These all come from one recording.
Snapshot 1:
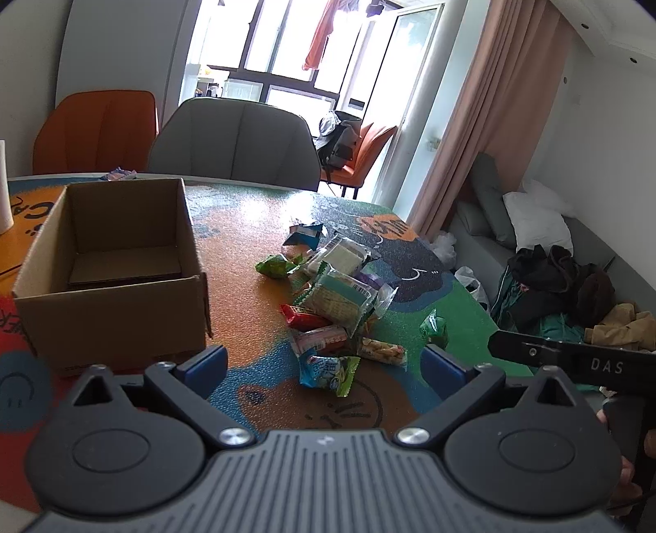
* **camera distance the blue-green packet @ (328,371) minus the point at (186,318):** 6 centimetres
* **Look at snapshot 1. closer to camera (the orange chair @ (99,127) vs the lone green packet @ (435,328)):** the lone green packet
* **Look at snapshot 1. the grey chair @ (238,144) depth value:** 78 centimetres
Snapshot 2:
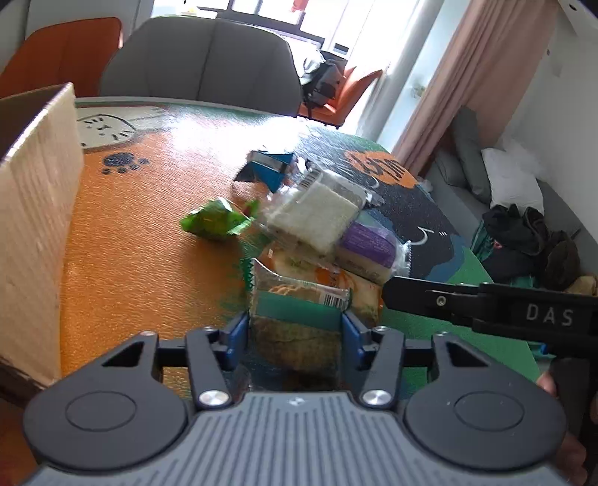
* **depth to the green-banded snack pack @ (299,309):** 14 centimetres
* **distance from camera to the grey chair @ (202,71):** 54 centimetres
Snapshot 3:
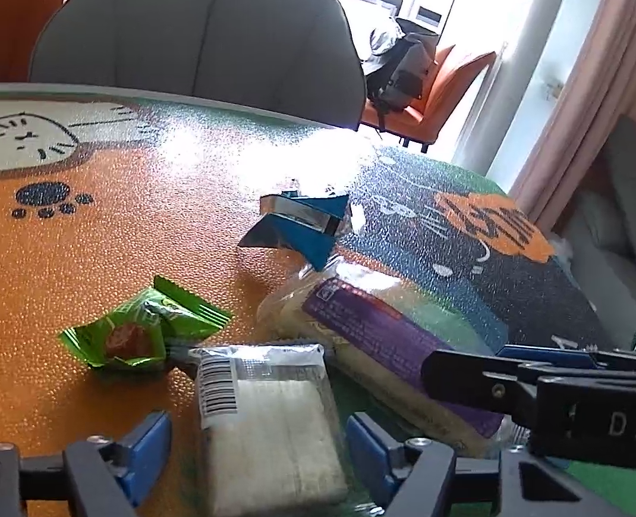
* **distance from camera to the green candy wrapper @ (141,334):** 16 centimetres
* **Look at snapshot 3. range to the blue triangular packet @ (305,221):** 23 centimetres
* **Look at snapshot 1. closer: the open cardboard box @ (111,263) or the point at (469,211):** the open cardboard box @ (111,263)
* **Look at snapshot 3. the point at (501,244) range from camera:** 39 centimetres
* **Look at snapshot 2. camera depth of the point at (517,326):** 8 centimetres
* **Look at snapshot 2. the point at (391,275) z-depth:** 21 centimetres
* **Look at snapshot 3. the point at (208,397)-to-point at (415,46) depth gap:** 152 centimetres
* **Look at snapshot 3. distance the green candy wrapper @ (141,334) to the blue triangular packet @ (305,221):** 10 centimetres
